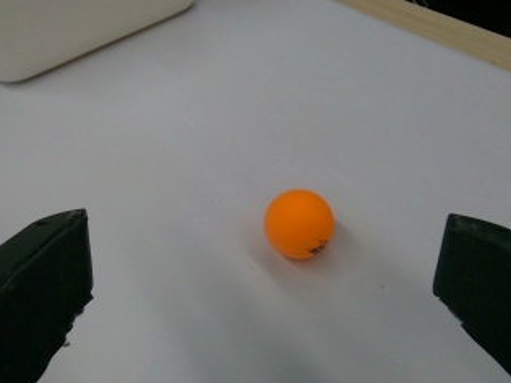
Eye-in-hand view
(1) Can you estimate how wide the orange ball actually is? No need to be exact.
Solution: 4cm.
